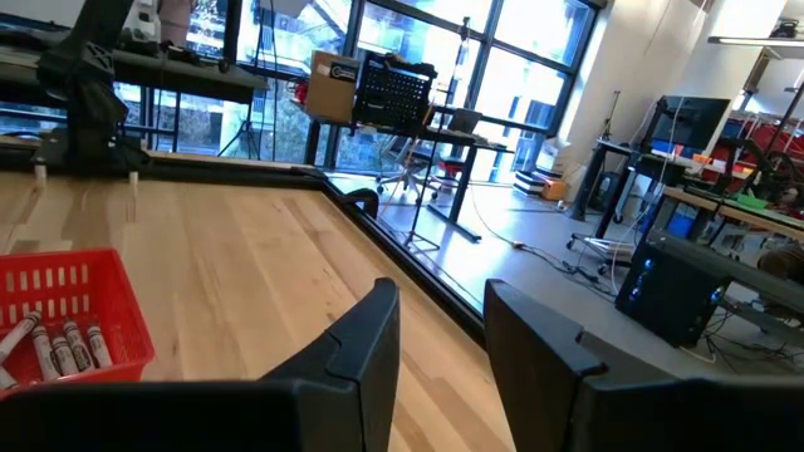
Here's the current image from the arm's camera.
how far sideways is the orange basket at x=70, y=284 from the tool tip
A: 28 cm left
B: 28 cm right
A: 28 cm left
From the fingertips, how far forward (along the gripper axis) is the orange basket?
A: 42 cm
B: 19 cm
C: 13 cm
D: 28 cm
B: 19 cm
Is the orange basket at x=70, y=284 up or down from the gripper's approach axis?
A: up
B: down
B: down
